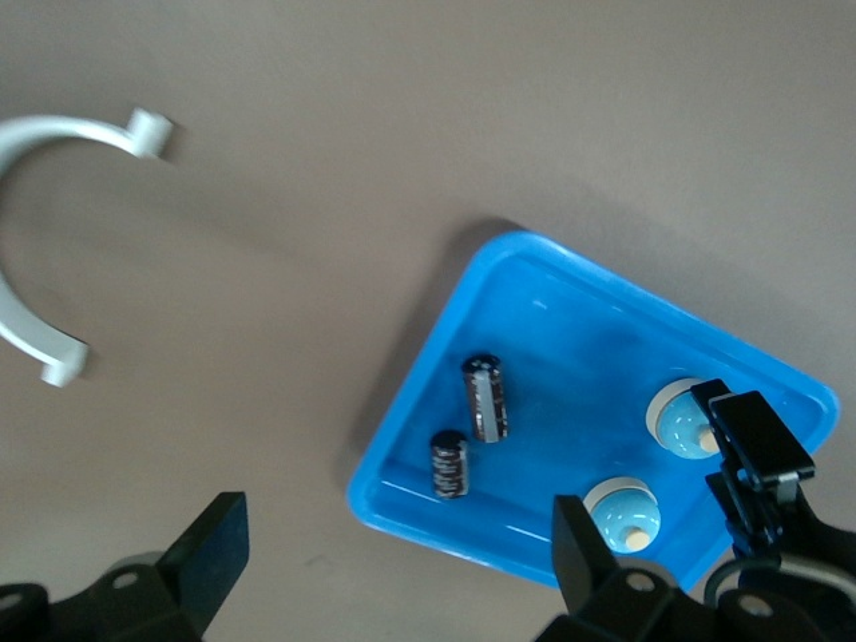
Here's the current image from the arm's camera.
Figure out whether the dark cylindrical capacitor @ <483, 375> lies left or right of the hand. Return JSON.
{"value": "right"}

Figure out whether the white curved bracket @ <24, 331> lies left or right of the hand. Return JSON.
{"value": "left"}

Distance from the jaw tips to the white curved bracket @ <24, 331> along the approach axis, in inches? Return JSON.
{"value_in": 7.2}

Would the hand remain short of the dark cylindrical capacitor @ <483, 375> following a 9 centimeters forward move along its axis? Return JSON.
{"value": true}

